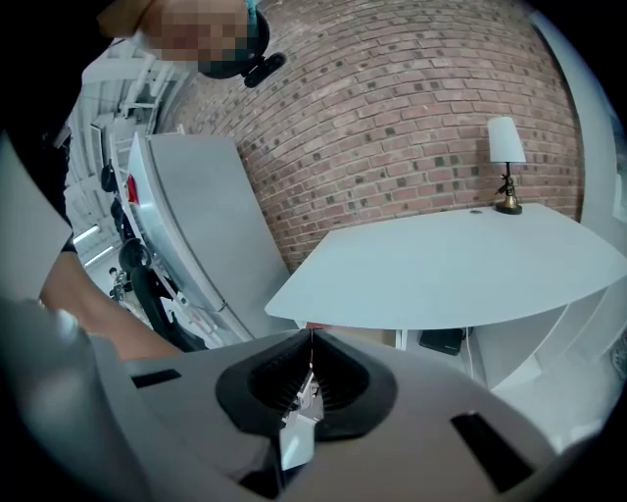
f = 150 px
Compute the norm of the vector from the point at [379, 166] to the point at [217, 319]. In centimetres, please. Round it.

109 centimeters

Tell me how much more distant the point at [218, 340] is than the point at [217, 319]. In centimetres, please. Round it.

34 centimeters

Which of the two, the point at [351, 119] or the point at [272, 330], is further from the camera?

The point at [272, 330]

Let me check the distance from the point at [272, 330] to the point at [395, 206]. In centimetres, please. Round it.

98 centimeters

How far does the point at [351, 119] sit from the point at [349, 241] (centimetres)? Round it.

57 centimeters

Where along the depth axis is the point at [395, 206], counting from the camera (centimetres)? Round it.

66 centimeters

Please tell me the depth of the point at [379, 166] as seen from the camera. In centimetres, please. Round it.

60 centimeters

Looking at this photo, what's the depth of the point at [349, 241] (centimetres)? Round it.

63 centimeters

